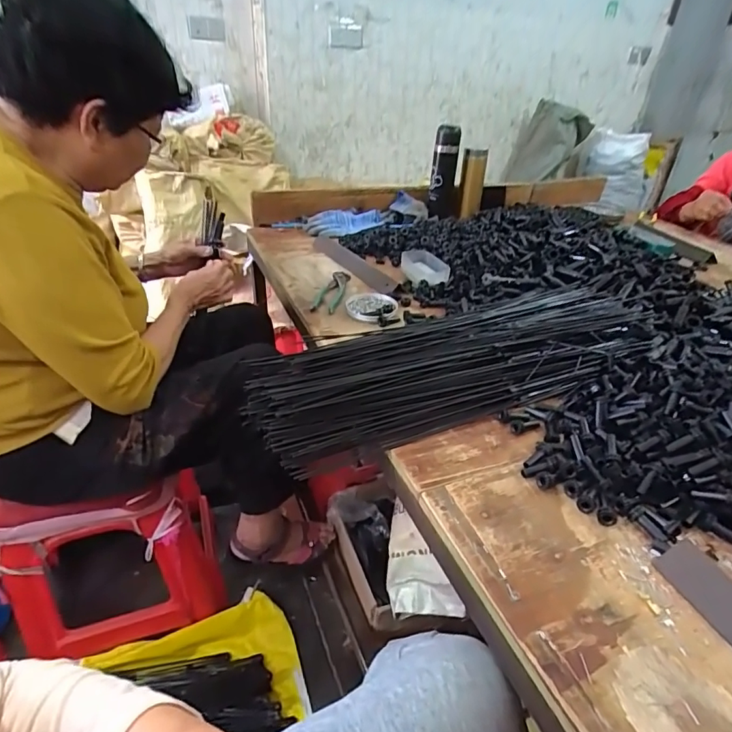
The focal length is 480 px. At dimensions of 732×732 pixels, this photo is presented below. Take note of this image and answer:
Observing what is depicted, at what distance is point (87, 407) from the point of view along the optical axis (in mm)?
755

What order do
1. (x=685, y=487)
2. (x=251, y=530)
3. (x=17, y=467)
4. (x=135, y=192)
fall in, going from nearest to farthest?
(x=685, y=487)
(x=17, y=467)
(x=251, y=530)
(x=135, y=192)

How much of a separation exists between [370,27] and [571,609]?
103.36 inches

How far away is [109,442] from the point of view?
736 millimetres

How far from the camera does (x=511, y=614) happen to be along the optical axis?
1.303 feet

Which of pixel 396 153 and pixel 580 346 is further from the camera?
pixel 396 153

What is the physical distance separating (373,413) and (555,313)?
0.35m

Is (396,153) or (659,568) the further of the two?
(396,153)

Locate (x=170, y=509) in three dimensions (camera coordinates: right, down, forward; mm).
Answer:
(-366, 269, 901)

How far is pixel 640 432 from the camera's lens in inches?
21.37

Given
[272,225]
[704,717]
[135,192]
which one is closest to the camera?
[704,717]

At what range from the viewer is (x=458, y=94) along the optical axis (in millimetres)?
2507

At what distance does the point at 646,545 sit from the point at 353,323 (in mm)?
516

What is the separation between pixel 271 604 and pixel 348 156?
207.6cm

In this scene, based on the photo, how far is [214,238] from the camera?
96.0 centimetres

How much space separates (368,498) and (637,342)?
69.5 centimetres

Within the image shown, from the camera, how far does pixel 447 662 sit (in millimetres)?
404

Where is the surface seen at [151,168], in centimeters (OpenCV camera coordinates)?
(-88.4, -81.2, 197.7)

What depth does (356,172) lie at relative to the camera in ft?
8.23

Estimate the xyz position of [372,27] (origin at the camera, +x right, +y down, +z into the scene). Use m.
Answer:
(0.030, -1.611, 2.289)

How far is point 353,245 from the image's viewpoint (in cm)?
105.7

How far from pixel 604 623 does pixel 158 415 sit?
665 mm

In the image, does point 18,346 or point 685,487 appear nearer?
point 685,487
